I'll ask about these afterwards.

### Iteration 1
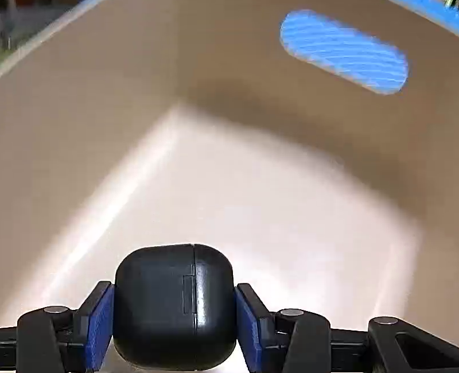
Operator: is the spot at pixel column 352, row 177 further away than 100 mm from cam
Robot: Yes
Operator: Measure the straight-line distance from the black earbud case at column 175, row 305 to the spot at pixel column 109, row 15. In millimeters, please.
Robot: 140 mm
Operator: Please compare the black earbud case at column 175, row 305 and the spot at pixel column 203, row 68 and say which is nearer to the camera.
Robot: The black earbud case at column 175, row 305
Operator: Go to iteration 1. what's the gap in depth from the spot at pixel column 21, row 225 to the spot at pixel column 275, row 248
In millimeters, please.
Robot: 58 mm

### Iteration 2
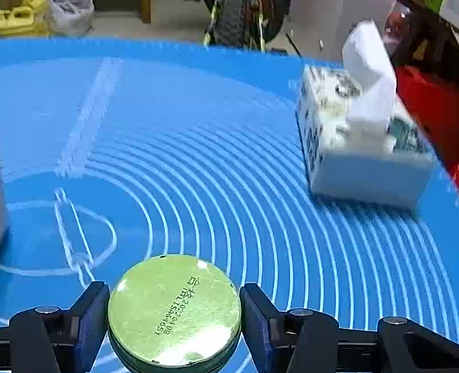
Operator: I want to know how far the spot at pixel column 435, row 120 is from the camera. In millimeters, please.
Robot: 951 mm
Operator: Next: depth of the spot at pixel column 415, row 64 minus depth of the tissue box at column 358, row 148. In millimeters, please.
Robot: 857 mm
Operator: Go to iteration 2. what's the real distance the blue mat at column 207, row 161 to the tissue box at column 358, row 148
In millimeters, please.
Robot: 118 mm

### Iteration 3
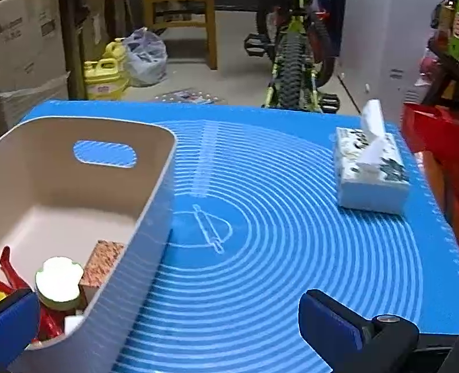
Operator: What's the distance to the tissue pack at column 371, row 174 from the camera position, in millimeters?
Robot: 522 mm
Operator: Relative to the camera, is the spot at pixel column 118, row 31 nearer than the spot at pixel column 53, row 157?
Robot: No
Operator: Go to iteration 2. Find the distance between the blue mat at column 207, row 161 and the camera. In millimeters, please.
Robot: 340 mm
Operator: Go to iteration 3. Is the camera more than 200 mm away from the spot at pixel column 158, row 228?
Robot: Yes
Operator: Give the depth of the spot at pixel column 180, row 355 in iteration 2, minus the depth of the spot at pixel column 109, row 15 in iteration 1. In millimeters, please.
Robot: -79 mm
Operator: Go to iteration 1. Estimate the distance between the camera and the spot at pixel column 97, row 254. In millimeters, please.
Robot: 232 mm
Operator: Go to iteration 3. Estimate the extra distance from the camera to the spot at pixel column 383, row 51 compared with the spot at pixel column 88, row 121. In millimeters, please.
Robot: 1070 mm
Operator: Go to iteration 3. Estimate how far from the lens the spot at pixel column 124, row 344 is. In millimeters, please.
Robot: 370 mm
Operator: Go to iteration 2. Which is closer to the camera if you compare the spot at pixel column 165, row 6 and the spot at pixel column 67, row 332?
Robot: The spot at pixel column 67, row 332
